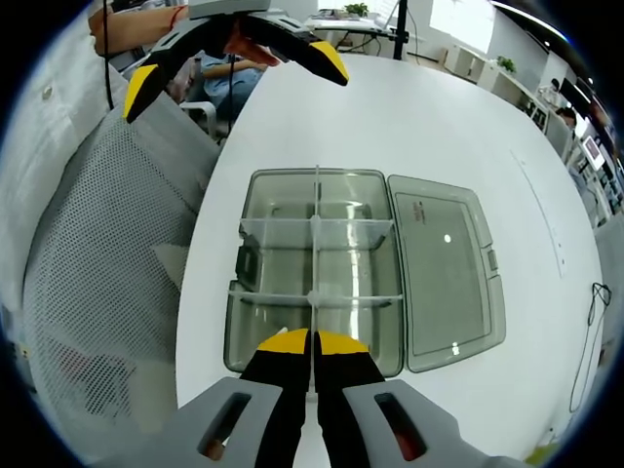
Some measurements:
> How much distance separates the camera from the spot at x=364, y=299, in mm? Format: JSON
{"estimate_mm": 121}
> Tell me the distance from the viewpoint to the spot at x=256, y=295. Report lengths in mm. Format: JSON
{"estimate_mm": 135}
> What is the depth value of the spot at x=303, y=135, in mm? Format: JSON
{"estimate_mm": 258}
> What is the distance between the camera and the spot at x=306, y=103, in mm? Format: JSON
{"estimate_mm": 299}
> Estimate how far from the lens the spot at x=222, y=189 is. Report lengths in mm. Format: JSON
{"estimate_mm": 222}
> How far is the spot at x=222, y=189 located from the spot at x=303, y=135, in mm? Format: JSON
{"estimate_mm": 131}
